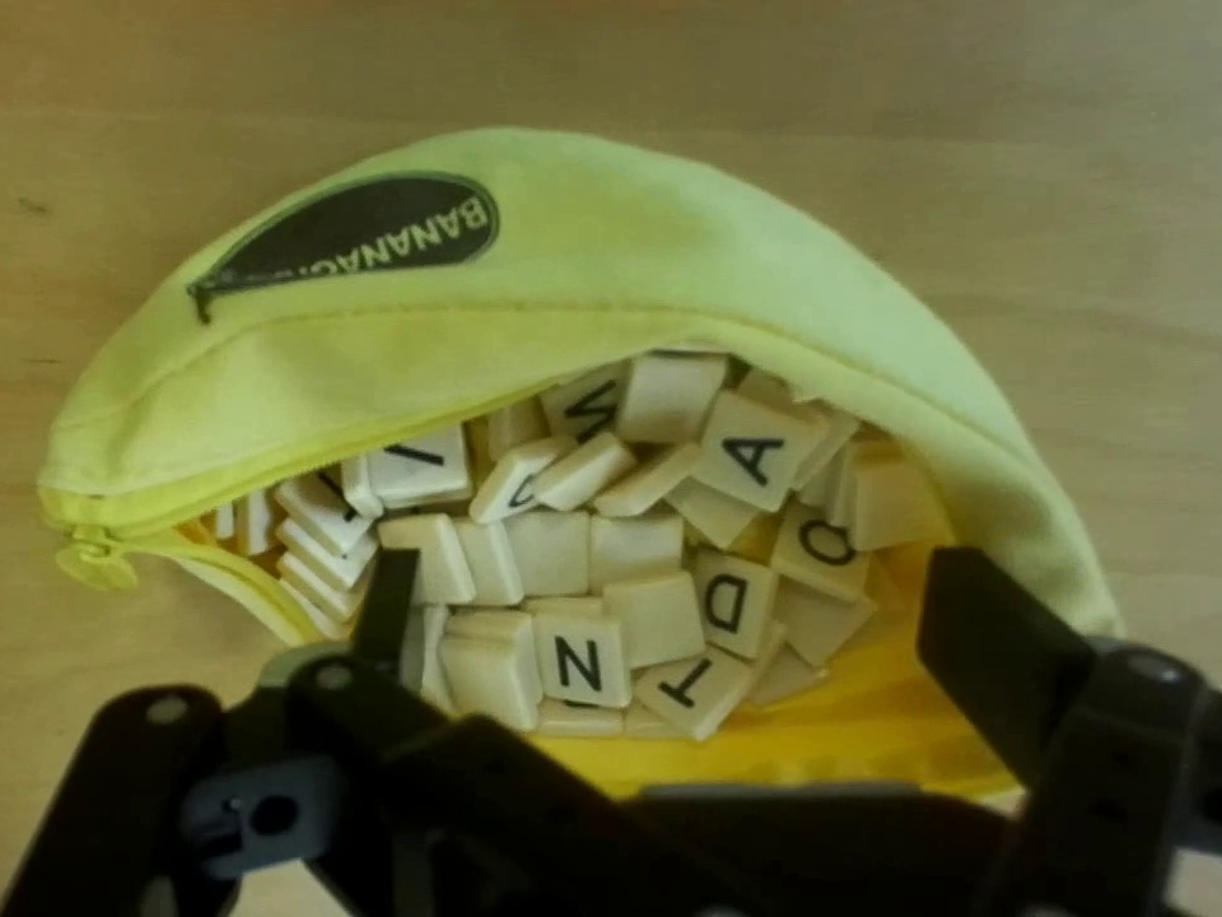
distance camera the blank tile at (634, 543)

I'd estimate 18.7 centimetres.

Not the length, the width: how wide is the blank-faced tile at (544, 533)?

I'd put it at 1.5 centimetres.

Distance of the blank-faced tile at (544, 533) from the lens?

About 18.6 centimetres.

